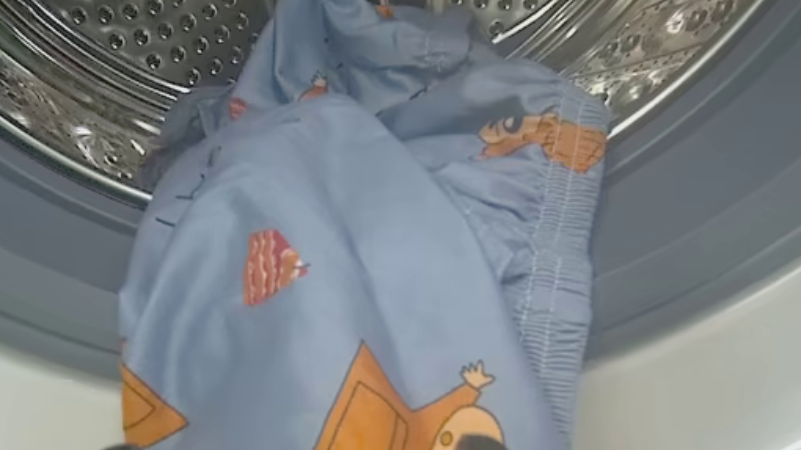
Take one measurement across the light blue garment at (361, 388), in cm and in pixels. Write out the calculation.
Real size ≈ 10.2 cm
Endpoints: (124, 380), (572, 396)
Size in pixels = √((572 − 124)² + (396 − 380)²) = 448 px
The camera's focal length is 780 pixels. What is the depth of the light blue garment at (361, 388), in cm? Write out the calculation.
Distance = focal length × real size / size in pixels = 780 × 10.2 / 448 = 17.8 cm
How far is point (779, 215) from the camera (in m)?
0.177
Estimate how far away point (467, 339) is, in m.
0.163
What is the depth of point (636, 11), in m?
0.449
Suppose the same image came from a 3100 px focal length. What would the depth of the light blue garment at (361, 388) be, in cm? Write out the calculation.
Distance = focal length × real size / size in pixels = 3100 × 10.2 / 448 = 70.6 cm
